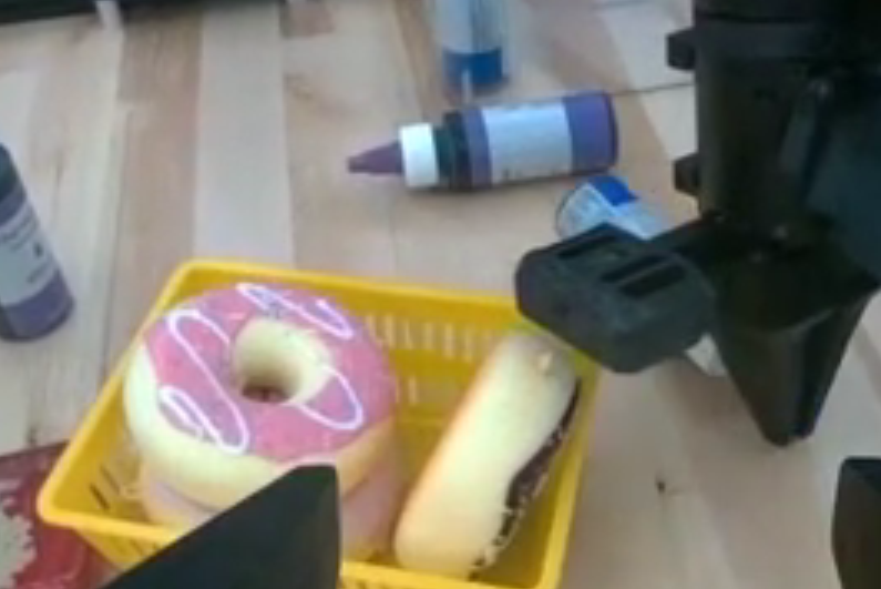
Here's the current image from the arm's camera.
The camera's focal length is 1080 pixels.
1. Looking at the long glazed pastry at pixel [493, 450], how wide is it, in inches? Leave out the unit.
1.3
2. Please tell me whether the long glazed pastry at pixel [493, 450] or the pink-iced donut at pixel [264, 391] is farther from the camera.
pink-iced donut
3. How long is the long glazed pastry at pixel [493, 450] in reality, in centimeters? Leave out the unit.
7.5
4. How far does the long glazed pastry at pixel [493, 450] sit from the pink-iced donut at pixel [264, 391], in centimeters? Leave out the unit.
9.2
